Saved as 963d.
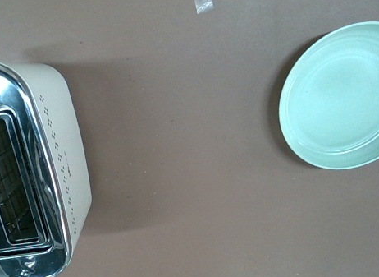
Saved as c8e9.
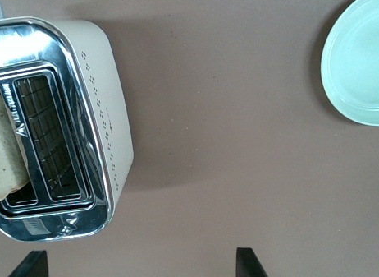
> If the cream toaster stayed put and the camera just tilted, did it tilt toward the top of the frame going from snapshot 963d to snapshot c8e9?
no
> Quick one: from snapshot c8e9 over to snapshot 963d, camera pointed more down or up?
up
